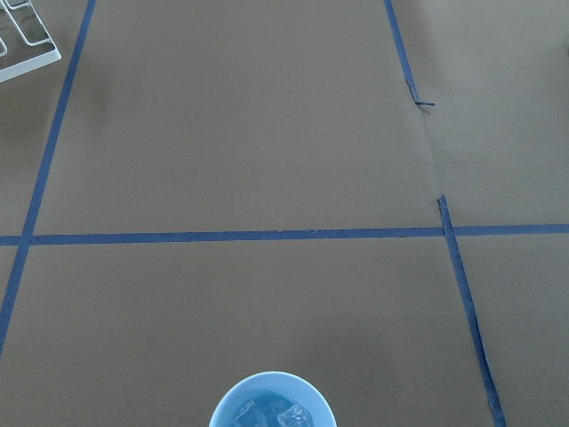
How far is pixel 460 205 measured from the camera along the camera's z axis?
0.42 metres

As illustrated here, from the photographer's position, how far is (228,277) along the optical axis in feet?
1.23

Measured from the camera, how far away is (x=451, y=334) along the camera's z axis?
0.36 m

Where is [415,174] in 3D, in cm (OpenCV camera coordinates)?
(13.9, -4.4, 43.8)

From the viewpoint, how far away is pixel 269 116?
46.6 centimetres

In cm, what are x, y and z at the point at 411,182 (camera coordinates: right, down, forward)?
(13.2, -3.5, 43.3)

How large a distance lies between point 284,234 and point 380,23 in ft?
1.11

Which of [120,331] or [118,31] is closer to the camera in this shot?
[120,331]

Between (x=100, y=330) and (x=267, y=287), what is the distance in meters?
0.14

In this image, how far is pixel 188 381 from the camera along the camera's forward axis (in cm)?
33.1

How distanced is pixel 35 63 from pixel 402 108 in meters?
0.43

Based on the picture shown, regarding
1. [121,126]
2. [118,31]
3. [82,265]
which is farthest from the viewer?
[118,31]

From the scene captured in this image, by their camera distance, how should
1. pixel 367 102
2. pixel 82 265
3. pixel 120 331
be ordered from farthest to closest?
pixel 367 102
pixel 82 265
pixel 120 331

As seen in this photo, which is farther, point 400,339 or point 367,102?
point 367,102

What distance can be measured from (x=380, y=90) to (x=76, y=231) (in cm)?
36.7

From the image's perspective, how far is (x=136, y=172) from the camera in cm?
42.1

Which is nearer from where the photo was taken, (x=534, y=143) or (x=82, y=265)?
(x=82, y=265)

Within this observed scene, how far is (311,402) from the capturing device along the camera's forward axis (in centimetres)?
26.9

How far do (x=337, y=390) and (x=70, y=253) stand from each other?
0.26 meters

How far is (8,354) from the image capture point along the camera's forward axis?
0.33 meters

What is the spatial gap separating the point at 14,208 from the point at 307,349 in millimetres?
306

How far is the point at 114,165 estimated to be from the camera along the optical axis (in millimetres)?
424

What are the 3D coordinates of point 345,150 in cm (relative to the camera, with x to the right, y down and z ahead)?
(6.5, -7.1, 44.8)
